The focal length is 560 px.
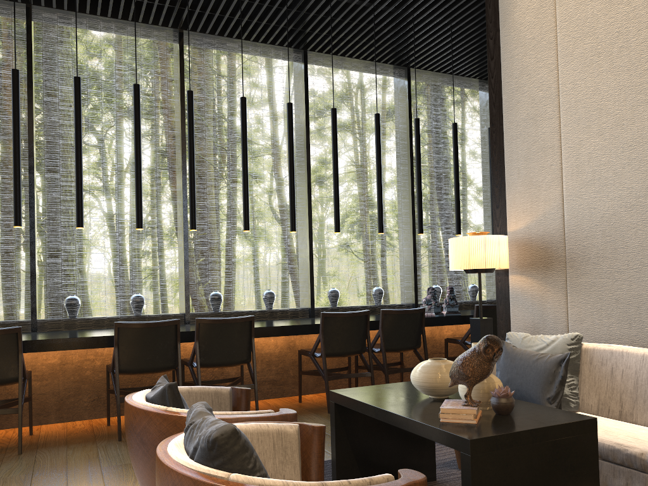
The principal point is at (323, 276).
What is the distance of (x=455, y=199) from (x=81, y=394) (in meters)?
4.26

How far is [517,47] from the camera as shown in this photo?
368 cm

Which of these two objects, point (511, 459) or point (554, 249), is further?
point (554, 249)

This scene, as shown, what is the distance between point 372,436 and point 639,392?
1.26m

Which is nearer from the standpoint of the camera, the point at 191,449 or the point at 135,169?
the point at 191,449

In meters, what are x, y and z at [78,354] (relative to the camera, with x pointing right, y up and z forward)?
(-2.01, -0.64, 4.57)

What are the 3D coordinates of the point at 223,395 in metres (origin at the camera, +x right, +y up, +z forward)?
(-0.47, -0.56, 2.64)

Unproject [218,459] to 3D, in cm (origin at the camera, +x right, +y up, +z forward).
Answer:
(-25, -43, 132)

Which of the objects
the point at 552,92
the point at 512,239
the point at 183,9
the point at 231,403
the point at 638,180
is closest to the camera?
the point at 231,403

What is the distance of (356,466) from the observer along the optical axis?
8.90ft

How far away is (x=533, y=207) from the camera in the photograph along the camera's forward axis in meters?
3.57

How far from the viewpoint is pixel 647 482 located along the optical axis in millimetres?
2145

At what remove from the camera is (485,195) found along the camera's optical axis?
8.32 meters

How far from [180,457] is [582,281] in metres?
2.65

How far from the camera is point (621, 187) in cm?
300

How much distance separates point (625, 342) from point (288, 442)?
2079mm

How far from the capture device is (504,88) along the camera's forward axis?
12.4 feet

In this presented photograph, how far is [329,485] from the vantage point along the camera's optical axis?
126 centimetres

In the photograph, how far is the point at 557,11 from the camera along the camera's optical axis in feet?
11.1

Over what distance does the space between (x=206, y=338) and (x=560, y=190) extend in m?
2.67

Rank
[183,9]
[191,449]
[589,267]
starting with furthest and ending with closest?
[183,9]
[589,267]
[191,449]

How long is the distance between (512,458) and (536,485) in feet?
0.48

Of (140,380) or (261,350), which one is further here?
(261,350)
